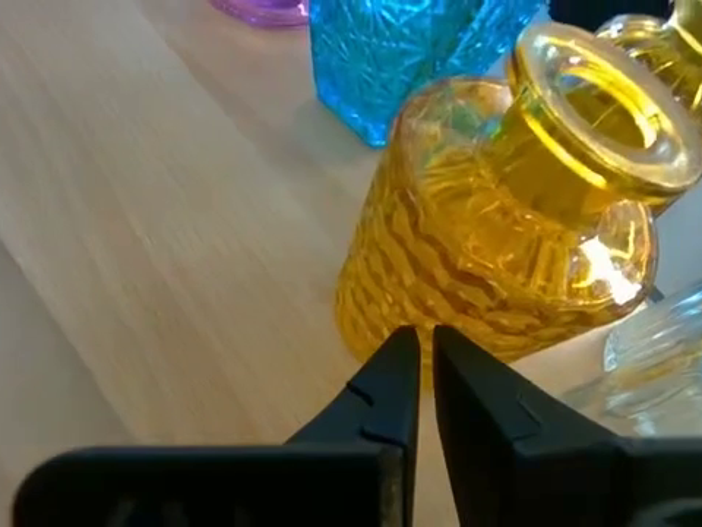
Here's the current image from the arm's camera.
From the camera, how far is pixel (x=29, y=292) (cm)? 16.2 cm
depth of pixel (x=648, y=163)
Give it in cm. 8.3 cm
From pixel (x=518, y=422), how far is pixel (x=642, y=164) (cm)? 5.3 cm
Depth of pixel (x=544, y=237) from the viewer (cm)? 9.8 cm
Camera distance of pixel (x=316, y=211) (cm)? 18.3 cm
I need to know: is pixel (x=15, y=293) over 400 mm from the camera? no
